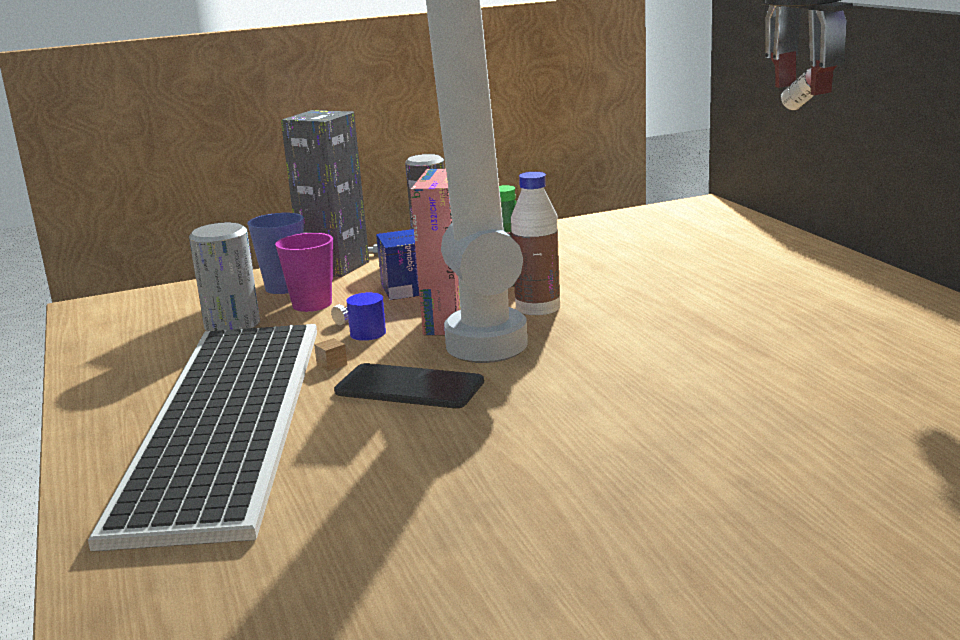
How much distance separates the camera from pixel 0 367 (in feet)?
11.847

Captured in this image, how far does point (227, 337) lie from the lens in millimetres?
1194

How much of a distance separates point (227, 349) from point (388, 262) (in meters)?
0.244

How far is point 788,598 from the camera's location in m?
0.722

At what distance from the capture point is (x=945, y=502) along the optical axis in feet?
2.696

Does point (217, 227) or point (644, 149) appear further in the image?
point (644, 149)

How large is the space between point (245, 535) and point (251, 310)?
0.466m

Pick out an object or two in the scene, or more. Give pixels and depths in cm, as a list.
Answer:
- can [224,277]: 121.5 cm

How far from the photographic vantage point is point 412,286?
132.7 cm

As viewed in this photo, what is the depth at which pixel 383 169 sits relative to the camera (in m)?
1.764

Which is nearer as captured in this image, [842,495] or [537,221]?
[842,495]

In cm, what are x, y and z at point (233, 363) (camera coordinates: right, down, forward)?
(-26.2, 4.6, 112.3)

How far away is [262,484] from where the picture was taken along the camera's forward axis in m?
0.884

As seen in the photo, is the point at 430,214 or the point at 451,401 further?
the point at 430,214

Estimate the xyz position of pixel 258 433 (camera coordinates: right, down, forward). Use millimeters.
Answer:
(-203, 104, 966)

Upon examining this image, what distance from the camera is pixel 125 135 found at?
63.14 inches

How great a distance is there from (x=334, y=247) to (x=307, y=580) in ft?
2.292

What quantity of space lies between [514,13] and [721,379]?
0.923m
